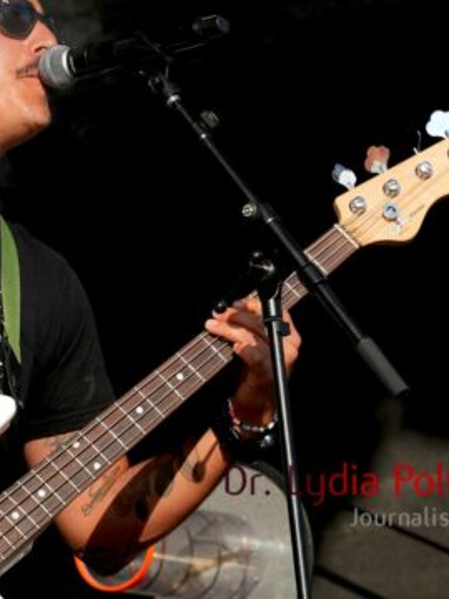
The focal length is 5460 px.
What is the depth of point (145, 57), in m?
6.244
